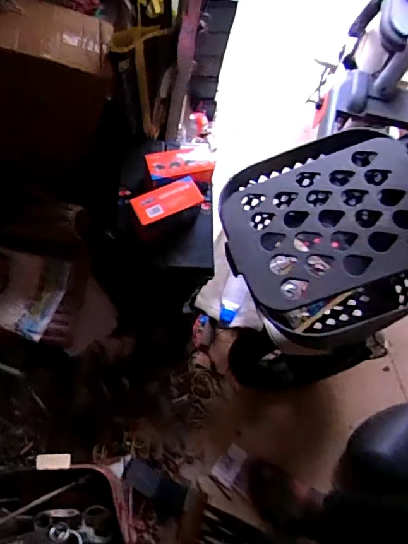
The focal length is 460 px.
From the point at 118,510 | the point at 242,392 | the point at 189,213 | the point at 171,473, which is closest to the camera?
the point at 118,510

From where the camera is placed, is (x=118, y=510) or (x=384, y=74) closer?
(x=118, y=510)

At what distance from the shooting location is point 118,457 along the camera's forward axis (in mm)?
1188

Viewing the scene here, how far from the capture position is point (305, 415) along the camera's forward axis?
1.374m

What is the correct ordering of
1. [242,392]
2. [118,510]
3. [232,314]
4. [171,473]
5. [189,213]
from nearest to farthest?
[118,510], [189,213], [232,314], [171,473], [242,392]

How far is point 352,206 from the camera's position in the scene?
70.6cm

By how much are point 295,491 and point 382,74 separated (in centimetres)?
111.3

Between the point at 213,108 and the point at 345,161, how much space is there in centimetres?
94.2

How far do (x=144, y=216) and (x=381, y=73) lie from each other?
0.841 meters

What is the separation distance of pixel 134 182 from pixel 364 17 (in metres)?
0.903

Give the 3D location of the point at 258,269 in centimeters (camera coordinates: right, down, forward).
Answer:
(7.5, -0.7, 69.1)

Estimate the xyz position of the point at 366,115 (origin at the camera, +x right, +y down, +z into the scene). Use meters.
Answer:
(0.441, -0.443, 1.323)

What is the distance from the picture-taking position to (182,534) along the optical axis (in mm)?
946

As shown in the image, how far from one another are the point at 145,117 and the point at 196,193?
9.68 inches

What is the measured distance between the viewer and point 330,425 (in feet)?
4.532

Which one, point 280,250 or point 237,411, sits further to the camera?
point 237,411

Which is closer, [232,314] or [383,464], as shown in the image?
[232,314]

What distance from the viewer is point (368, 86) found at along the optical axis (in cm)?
128.6

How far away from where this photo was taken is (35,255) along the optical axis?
40.72 inches

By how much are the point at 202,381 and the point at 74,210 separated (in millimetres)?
621

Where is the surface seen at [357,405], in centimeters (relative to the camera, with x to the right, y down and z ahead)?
(41.5, 36.3, 140.7)

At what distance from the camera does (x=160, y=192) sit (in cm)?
86.0

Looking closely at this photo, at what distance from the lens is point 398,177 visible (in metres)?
0.724
